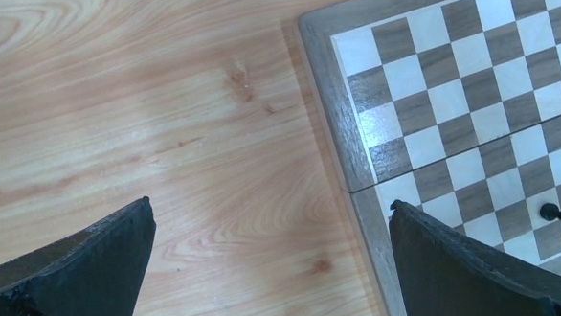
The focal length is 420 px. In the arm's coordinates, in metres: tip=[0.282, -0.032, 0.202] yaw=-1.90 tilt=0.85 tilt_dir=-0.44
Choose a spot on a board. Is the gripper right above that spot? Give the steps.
Board: pixel (481, 78)
Spot straight below the gripper: (243, 168)
Gap right in the image: about 0.193 m
Gap up in the image: about 0.076 m
Image right, in the arm's axes = (cos(yaw), sin(yaw)) = (cos(-1.90), sin(-1.90)) = (-0.323, -0.946)
Image up, in the arm's axes = (-sin(yaw), cos(yaw)) = (0.946, -0.323)
Move = gap right * image right + gap up * image up = 0.193 * (-0.323, -0.946) + 0.076 * (0.946, -0.323) = (0.010, -0.207) m
Goal = tip + move = (0.282, -0.032) + (0.010, -0.207) = (0.292, -0.239) m
Length of the move = sqrt(0.010^2 + (-0.207)^2) = 0.207 m
Lined up (within 0.02 m)? 0.207 >= 0.02, so no
